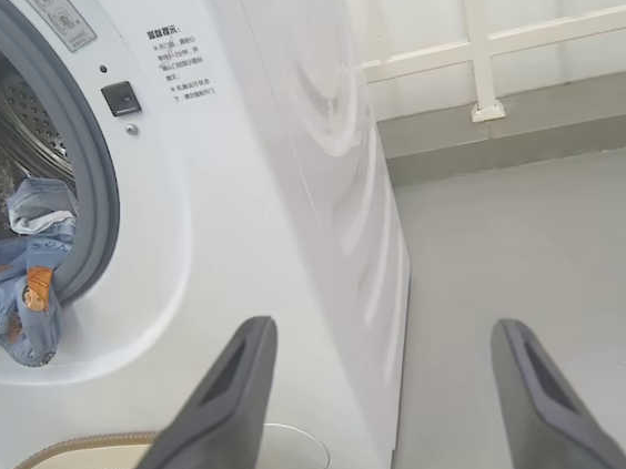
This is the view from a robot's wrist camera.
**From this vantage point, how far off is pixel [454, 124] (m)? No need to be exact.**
1.29 metres

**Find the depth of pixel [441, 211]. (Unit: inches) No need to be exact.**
44 inches

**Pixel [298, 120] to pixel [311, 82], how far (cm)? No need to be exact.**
7 centimetres

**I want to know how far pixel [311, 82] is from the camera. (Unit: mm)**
532 millimetres

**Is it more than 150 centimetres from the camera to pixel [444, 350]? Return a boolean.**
false

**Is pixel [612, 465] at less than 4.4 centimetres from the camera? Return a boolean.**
false

